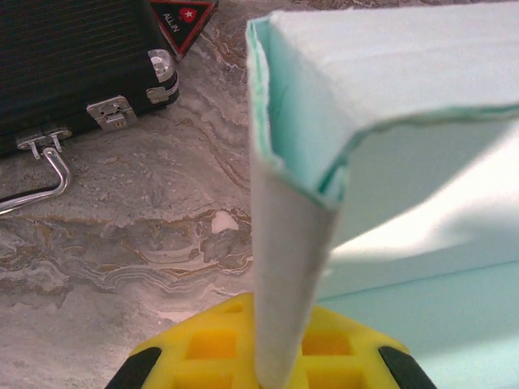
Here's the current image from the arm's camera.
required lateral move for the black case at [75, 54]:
left
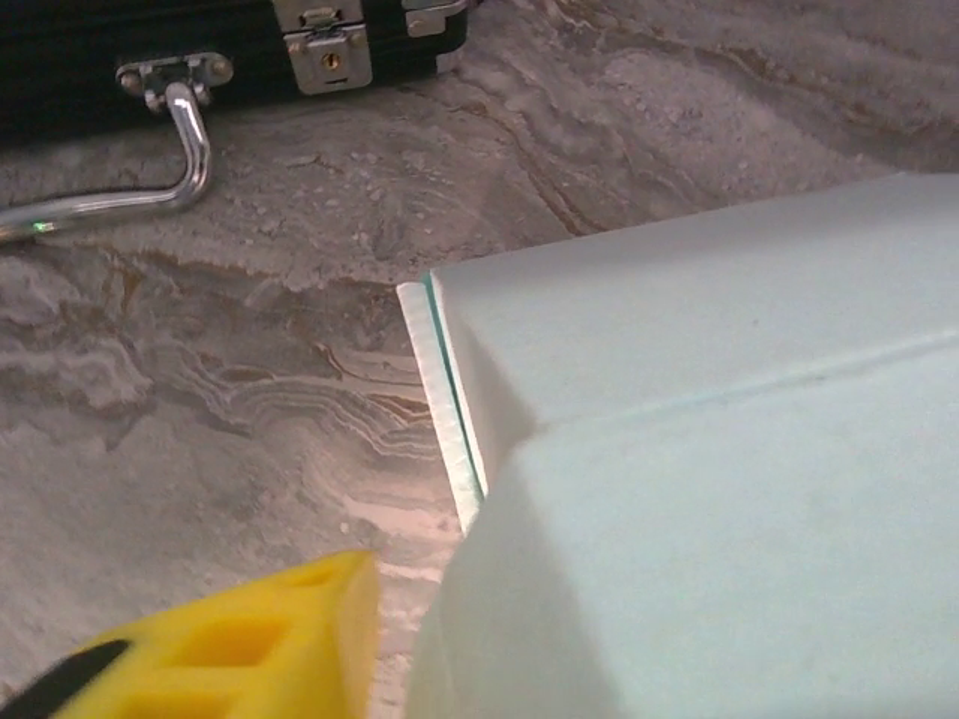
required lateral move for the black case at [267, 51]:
left
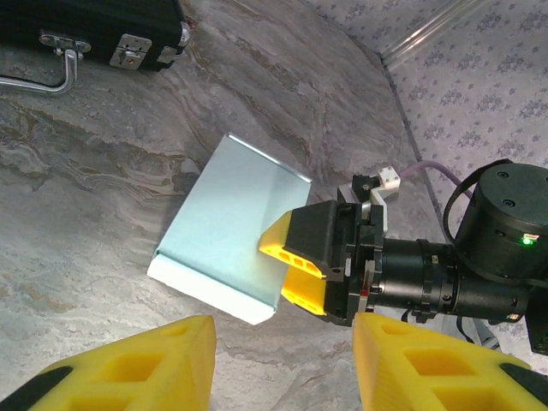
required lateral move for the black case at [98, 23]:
left
